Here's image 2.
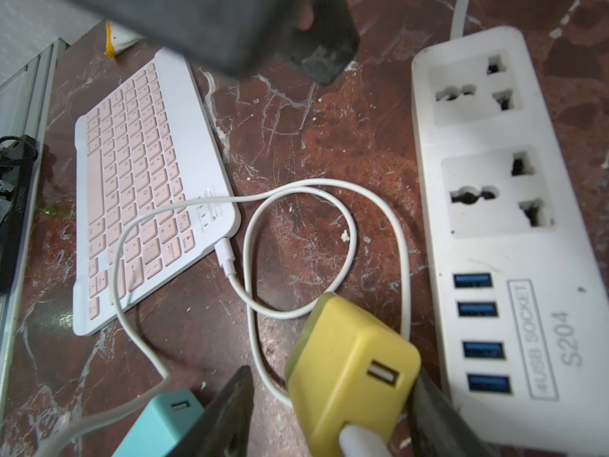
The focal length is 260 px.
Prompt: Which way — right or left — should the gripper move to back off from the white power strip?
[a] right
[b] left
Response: b

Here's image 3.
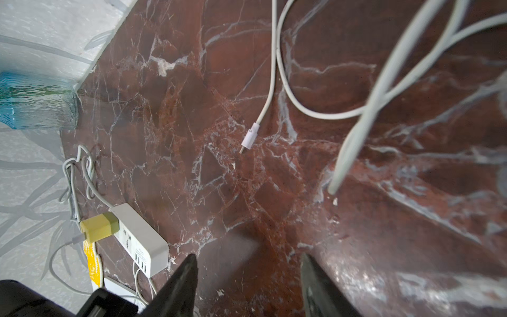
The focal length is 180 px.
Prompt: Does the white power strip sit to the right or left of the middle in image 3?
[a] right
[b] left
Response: b

